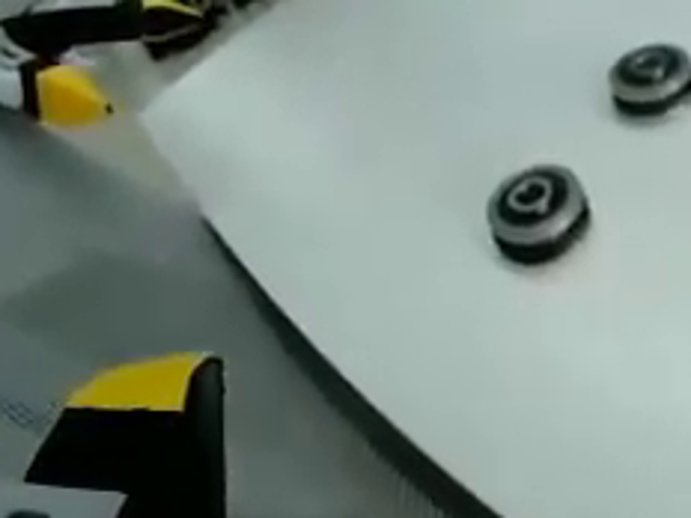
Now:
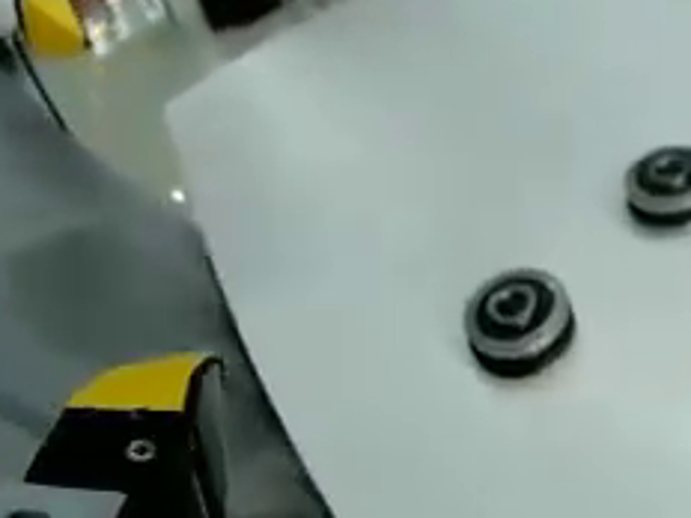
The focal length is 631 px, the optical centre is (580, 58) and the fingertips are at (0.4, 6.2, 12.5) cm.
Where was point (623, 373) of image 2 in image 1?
[635, 256]
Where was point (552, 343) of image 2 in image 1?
[570, 227]
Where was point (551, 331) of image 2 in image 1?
[568, 215]
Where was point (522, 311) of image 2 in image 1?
[540, 199]
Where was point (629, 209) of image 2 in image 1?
[615, 103]
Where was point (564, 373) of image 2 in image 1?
[583, 256]
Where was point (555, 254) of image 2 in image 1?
[561, 149]
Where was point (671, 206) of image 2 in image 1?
[652, 95]
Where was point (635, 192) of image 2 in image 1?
[619, 86]
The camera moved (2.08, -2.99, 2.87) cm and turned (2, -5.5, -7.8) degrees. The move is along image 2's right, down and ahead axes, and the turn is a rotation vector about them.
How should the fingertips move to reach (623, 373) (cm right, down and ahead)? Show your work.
Match in image 1: (635, 256)
Lens distortion: too large to triangulate
Depth ≈ 20.8 cm
Right of the camera ≈ 1.6 cm
Down from the camera ≈ 11.4 cm
Offset = (right, down, depth) − fingertips = (1.6, 11.4, 20.8) − (0.4, 6.2, 12.5) = (1.2, 5.2, 8.3) cm
Between the fingers? no
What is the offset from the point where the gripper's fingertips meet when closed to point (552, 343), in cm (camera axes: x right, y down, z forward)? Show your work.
Match in image 1: (570, 227)
Lens distortion: too large to triangulate
Depth ≈ 21.1 cm
Right of the camera ≈ -1.0 cm
Down from the camera ≈ 10.3 cm
Offset = (right, down, depth) − fingertips = (-1.0, 10.3, 21.1) − (0.4, 6.2, 12.5) = (-1.4, 4.1, 8.6) cm
Between the fingers? no
